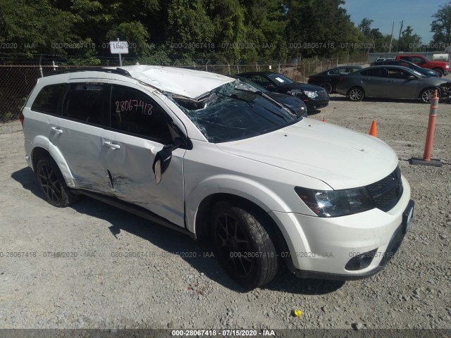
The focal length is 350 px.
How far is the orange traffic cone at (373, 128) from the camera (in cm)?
653.1
